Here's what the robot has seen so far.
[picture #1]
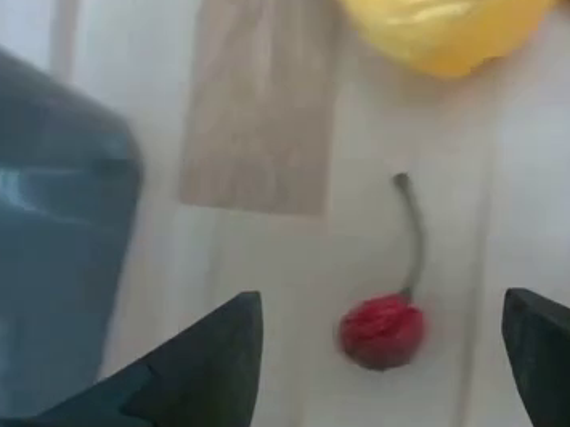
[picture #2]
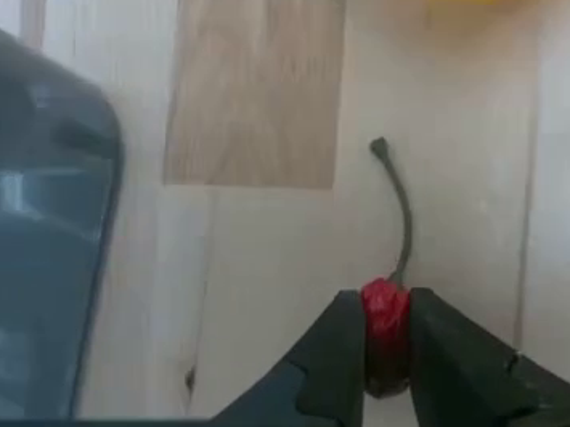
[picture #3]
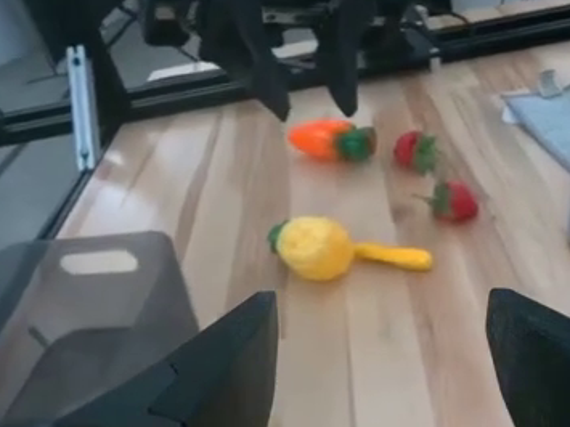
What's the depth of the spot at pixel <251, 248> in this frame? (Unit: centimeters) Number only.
44.0
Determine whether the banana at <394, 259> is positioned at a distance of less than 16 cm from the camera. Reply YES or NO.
NO.
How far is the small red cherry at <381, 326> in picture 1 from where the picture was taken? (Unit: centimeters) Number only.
12.6
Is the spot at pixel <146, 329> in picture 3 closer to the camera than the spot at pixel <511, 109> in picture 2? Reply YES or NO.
NO.
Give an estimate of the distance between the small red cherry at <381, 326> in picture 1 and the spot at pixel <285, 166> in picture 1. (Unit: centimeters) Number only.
5.3
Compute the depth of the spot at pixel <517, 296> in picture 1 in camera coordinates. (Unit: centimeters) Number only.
9.8
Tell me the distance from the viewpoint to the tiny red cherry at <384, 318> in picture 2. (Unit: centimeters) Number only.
9.9
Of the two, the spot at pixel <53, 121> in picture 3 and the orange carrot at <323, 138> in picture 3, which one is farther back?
spot at pixel <53, 121> in picture 3
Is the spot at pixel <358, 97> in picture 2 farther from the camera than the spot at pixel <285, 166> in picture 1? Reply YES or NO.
NO.
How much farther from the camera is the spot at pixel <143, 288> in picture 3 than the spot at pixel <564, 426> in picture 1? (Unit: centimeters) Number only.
29.4
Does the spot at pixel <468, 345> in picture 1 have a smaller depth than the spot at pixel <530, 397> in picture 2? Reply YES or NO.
NO.
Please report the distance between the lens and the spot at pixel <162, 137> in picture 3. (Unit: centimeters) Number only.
65.3
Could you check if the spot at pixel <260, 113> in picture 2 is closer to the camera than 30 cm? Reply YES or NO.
YES.
